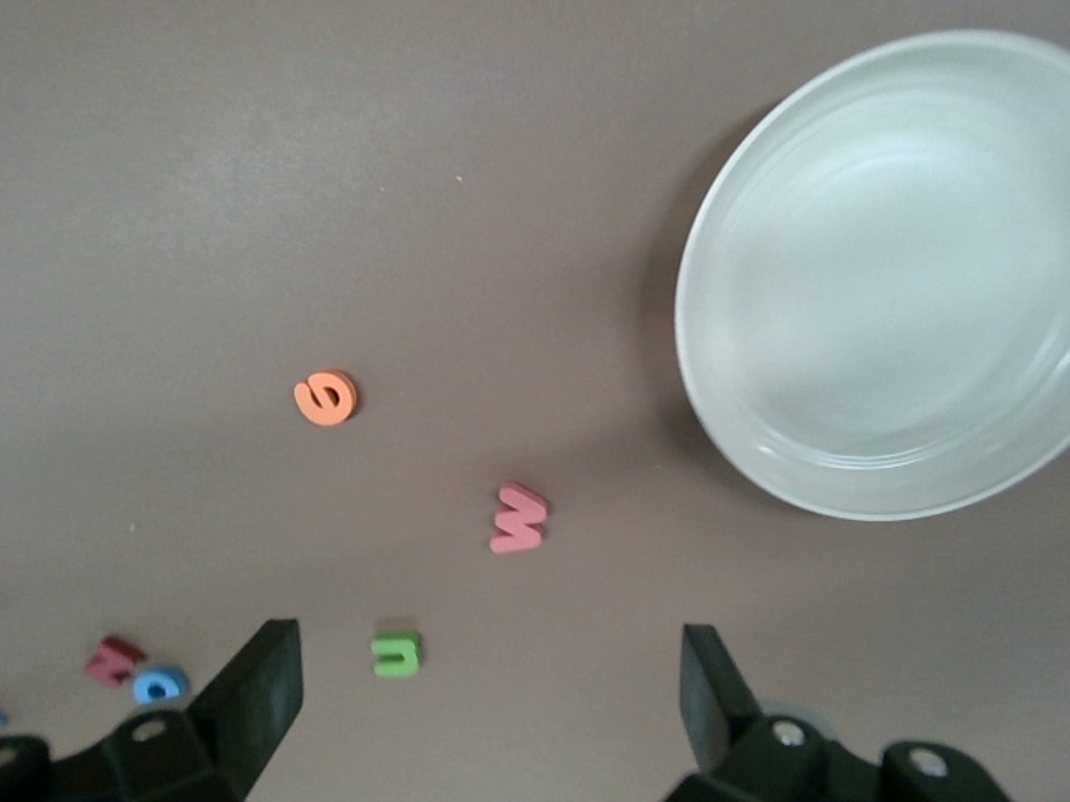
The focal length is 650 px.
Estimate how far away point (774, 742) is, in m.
0.102
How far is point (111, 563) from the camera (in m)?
0.334
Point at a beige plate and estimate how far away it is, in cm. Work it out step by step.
Position in the image: (888, 284)
Opposite edges: (872, 50), (872, 520)
Size in pixels = 520 − 50 = 470 px
Physical size ≈ 19.6 cm
Distance from the camera = focal length × physical size / size in pixels = 650 × 19.6 / 470 = 27.1 cm
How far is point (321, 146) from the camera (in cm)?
27.2
